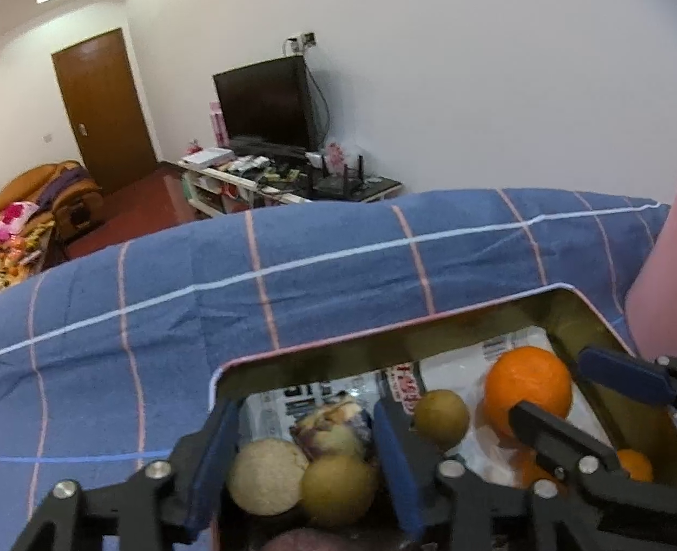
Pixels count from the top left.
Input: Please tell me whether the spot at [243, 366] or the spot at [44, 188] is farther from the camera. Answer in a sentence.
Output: The spot at [44, 188] is further.
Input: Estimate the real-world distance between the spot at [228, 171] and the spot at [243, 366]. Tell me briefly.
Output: About 65.5 in apart.
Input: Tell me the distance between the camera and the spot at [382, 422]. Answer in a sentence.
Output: That's 3.9 in.
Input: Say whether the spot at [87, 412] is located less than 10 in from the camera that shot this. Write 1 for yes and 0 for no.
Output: 1
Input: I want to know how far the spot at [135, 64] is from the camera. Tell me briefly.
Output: Looks like 112.3 in.
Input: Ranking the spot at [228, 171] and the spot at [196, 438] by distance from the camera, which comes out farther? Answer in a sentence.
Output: The spot at [228, 171] is deeper.
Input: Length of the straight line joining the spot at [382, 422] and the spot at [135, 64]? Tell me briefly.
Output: About 178.0 in.
